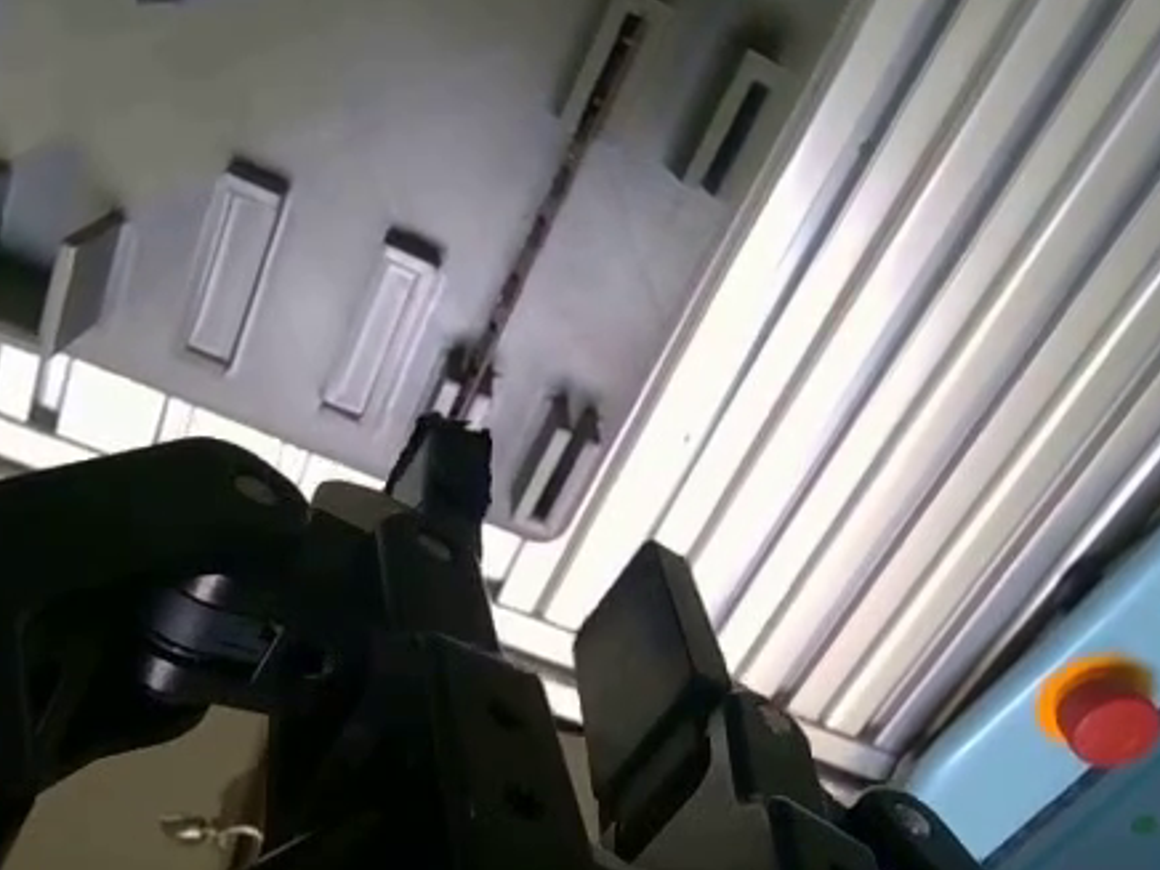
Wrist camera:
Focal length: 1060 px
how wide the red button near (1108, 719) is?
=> ~27 mm
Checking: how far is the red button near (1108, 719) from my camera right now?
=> ~338 mm
